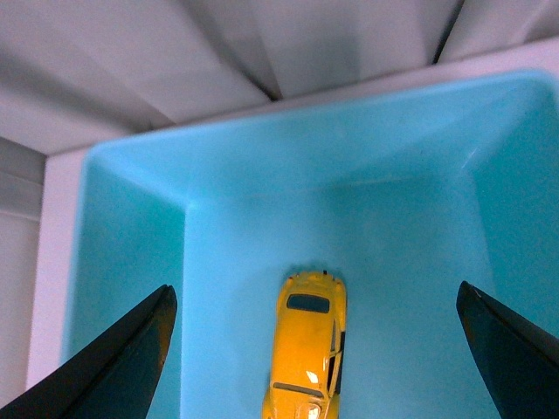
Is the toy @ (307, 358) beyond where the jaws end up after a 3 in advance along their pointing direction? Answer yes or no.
No.
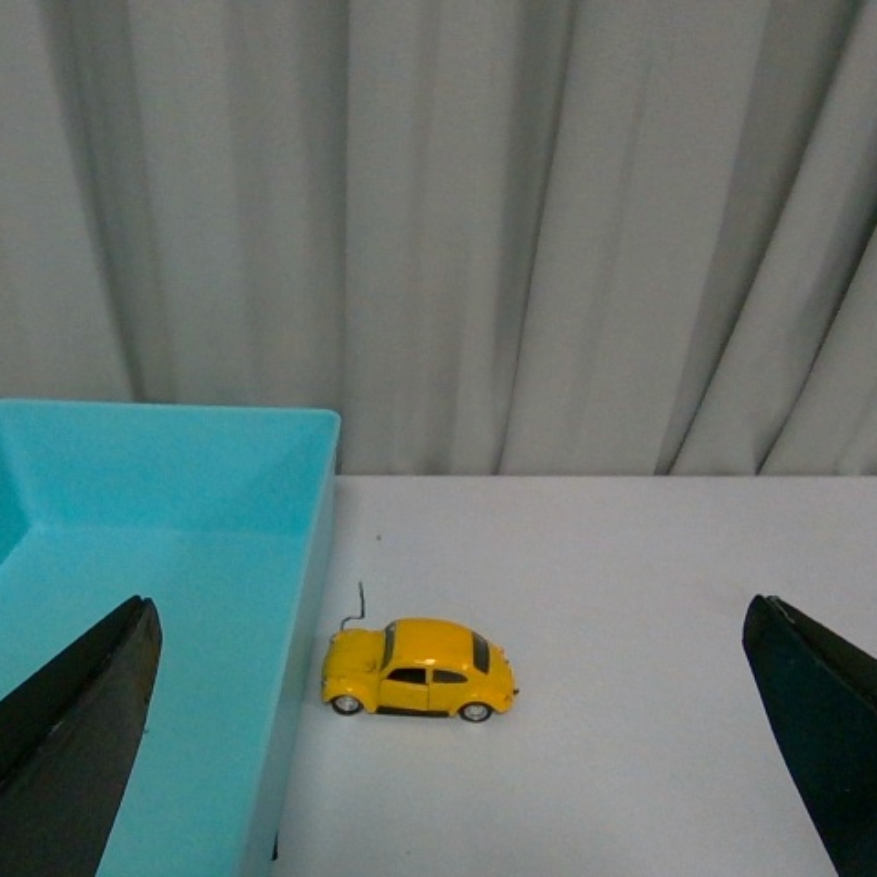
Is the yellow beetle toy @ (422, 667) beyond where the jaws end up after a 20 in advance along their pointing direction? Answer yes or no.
No.
